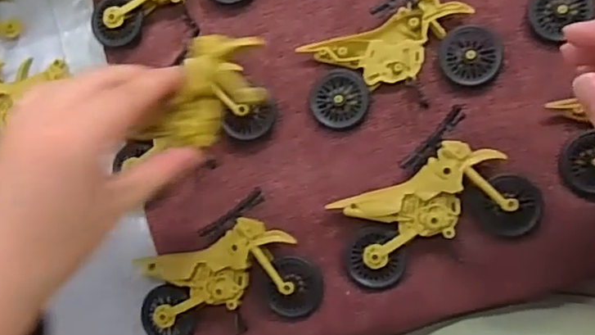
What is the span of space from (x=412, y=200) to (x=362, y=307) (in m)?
0.073

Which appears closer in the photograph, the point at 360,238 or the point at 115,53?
the point at 360,238

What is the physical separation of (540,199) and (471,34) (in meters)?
0.107

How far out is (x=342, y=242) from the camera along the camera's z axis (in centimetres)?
36.9

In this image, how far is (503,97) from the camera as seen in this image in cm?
36.7

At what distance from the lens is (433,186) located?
0.349 metres

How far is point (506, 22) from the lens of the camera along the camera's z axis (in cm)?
36.8

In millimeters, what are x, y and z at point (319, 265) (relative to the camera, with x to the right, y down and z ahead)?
(14, 62, 371)

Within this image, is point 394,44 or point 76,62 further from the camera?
point 76,62

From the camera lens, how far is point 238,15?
39.5 centimetres

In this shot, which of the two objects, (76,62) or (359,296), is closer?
(359,296)

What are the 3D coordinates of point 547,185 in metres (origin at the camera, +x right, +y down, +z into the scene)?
(0.149, 0.011, 0.353)

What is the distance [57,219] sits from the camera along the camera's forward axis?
251 mm

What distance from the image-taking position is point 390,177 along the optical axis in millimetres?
371

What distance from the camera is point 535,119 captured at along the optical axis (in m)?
0.360

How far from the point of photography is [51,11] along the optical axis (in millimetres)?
426

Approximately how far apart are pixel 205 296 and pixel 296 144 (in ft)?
0.372

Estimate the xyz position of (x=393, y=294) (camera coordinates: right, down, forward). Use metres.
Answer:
(0.059, 0.078, 0.361)

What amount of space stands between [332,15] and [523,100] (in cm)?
13.2

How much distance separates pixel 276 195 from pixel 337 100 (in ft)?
0.239

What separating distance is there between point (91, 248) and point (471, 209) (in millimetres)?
219
